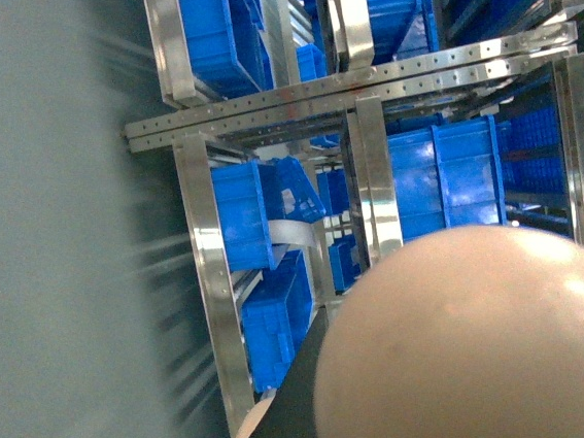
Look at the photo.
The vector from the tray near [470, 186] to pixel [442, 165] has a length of 9.8 cm.
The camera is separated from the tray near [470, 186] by 115.5 cm.
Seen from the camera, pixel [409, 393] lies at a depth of 6.2 cm.
